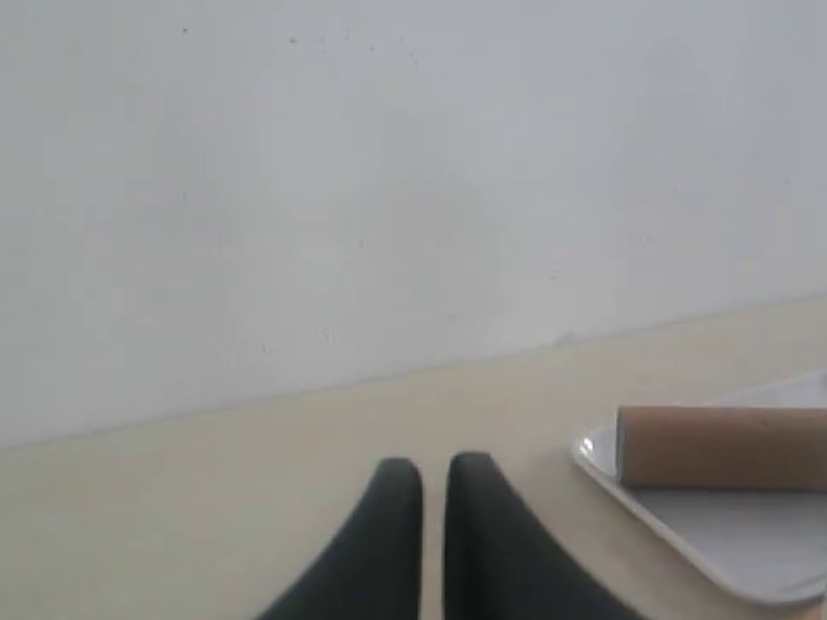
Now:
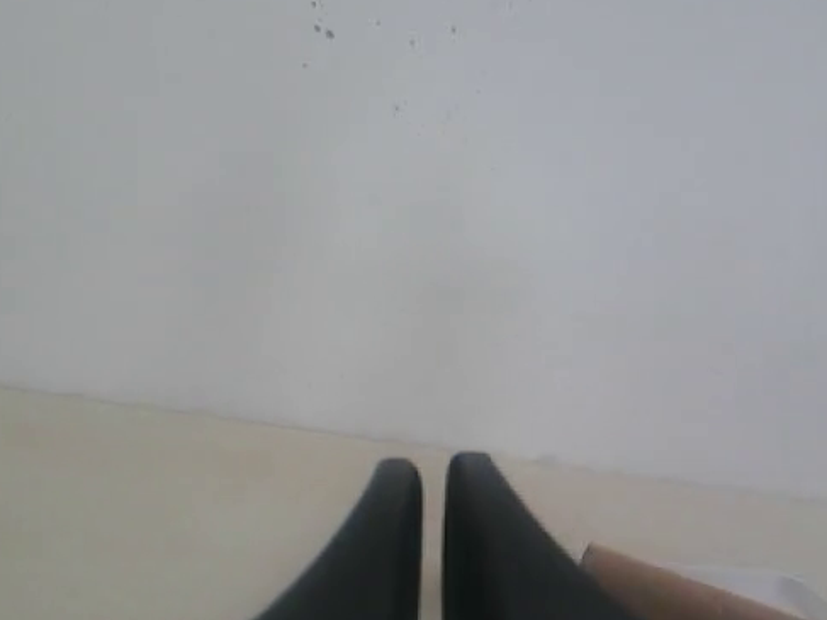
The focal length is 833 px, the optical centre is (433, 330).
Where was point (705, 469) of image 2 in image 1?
[723, 298]
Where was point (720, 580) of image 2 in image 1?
[762, 398]
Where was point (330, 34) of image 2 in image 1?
out of view
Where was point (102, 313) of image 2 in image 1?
[83, 342]
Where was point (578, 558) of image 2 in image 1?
[616, 423]
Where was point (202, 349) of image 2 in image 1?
[192, 344]
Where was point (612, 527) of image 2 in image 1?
[643, 383]
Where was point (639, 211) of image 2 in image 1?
[573, 63]
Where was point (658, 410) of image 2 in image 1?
[657, 256]
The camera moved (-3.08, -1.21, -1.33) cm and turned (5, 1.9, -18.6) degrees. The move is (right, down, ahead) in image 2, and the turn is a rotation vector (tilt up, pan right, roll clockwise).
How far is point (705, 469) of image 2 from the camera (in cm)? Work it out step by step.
Match in image 1: (723, 298)
Lens distortion: small
With the camera's turn undone = (723, 298) rotated by (-5, -1.9, 18.6) degrees = (678, 459)
Shift in x = 678 - 705 = -27 px
Pixels from centre = 678 - 433 = 245 px
Depth = (focal length * move right - pixels from centre * move ahead) / shift = (833 * (-3.08) - 245 * (-1.33)) / (-27) = (-2565.64 - (-325.85)) / (-27) = -2239.79 / (-27) = 83.0 cm
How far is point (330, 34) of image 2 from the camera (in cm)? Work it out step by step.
Match in image 1: out of view, so can't triangulate
Depth ≈ 61.2 cm
